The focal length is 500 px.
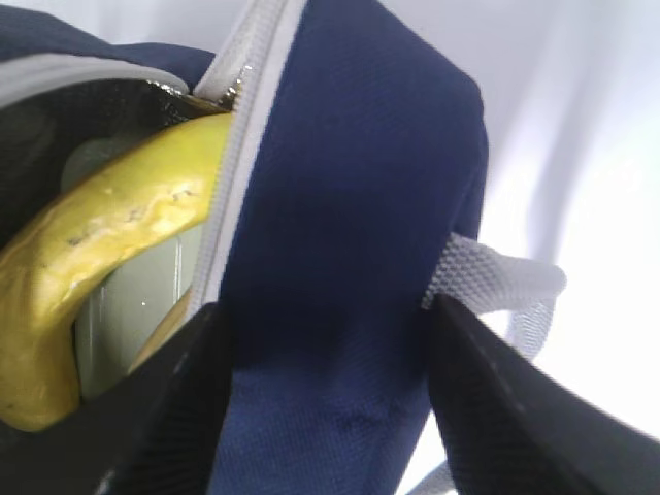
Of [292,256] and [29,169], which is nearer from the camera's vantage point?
[292,256]

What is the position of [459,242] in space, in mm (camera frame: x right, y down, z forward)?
(29, 3, 117)

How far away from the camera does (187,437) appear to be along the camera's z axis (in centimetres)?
8.9

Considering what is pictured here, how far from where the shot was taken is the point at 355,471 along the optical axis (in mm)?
123

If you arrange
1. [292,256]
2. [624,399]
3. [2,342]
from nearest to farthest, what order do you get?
[292,256]
[2,342]
[624,399]

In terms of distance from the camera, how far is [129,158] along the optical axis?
0.560ft

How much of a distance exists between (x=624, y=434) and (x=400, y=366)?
5.7cm

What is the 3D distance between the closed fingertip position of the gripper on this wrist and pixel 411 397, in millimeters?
26

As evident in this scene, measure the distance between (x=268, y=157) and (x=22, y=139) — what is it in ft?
0.45

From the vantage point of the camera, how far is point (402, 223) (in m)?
0.11

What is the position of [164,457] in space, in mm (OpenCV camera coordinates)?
(-25, 35, 77)

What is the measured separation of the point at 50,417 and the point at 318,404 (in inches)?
5.60

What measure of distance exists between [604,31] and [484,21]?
0.156ft

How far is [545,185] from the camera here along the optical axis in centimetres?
22.4

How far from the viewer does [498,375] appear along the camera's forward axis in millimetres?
84

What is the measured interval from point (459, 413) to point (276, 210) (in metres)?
0.05

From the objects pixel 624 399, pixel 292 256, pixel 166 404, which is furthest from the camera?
pixel 624 399

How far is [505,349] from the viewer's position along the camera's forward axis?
0.306ft

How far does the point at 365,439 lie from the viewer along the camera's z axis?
0.12 meters

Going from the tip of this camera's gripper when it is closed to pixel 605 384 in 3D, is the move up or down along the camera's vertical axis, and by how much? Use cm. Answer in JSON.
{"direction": "down", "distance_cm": 4.6}

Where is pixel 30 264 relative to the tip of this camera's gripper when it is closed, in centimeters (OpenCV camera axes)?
(-10.3, -1.3, 5.5)

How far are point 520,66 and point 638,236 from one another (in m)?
0.09

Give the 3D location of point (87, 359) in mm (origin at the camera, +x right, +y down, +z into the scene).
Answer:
(-109, 58, 226)

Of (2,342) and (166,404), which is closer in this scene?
(166,404)

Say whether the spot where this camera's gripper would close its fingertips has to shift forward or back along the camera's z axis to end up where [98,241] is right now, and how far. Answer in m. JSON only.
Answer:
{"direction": "forward", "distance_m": 0.050}

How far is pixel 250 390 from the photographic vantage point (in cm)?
11.9

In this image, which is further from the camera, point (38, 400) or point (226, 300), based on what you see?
point (38, 400)
